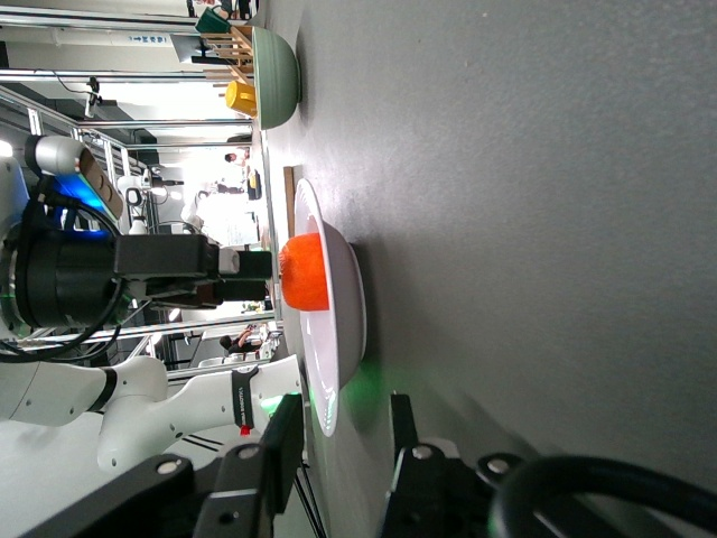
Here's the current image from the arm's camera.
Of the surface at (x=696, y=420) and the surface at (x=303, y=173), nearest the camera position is the surface at (x=696, y=420).
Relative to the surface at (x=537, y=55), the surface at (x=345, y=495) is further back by 0.393 m.
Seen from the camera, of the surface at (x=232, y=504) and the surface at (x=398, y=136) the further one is the surface at (x=398, y=136).
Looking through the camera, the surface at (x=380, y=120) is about 0.262 m away.
